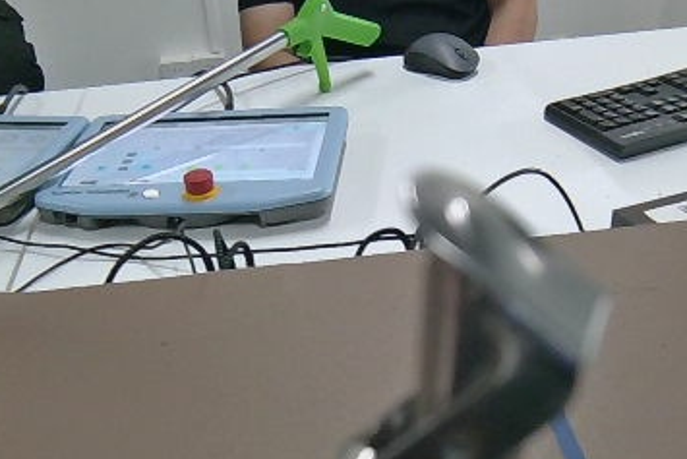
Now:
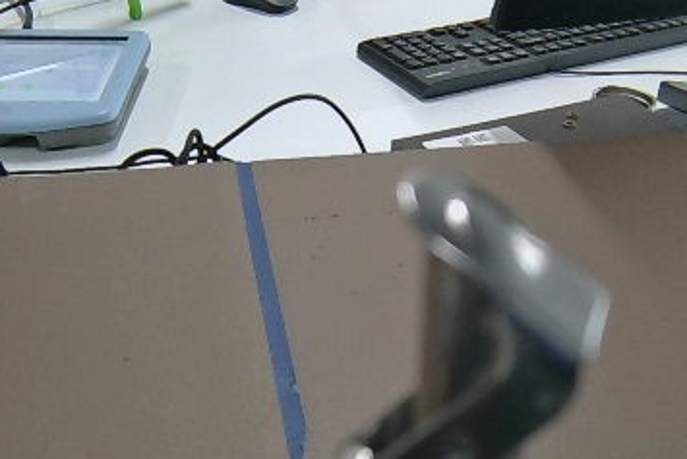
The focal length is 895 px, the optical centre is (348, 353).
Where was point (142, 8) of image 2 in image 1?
[331, 81]
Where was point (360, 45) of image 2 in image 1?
[548, 107]
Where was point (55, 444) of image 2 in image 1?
out of view
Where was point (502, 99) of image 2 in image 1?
out of view
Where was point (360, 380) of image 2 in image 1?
out of view
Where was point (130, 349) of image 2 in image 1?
hidden
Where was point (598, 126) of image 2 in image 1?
out of view
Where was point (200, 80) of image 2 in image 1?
[396, 150]
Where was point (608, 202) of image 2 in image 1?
out of view
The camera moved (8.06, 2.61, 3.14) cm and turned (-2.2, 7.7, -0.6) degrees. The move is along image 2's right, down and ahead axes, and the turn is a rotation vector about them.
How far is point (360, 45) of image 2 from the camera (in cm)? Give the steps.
Match in image 1: (548, 107)
Lens distortion: small
Without the rotation = (548, 107) rotated by (2.2, -7.7, 0.6) degrees = (429, 77)
Parallax in x = 429 − 360 = 69 px
Pixels from centre = 429 − 348 = 81 px
Depth = (focal length × move right − pixels from centre × move ahead) ÷ parallax = (895 × 8.06 − 81 × 3.14) ÷ 69 = (7213.7 − 254.34) ÷ 69 = 6959.36 ÷ 69 = 100.9 cm
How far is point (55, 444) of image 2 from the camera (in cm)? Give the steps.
Match in image 1: out of view, so can't triangulate
Depth by eye ≈ 38.6 cm
